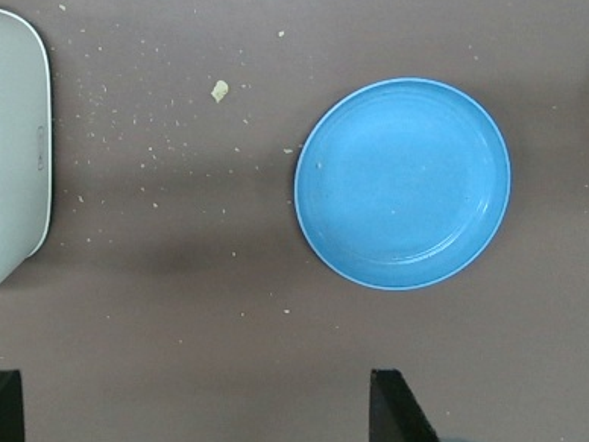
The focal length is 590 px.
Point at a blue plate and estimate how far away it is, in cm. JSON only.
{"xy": [404, 167], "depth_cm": 55.1}
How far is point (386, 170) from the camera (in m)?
0.551
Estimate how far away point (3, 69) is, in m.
0.428
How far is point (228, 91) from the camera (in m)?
0.540
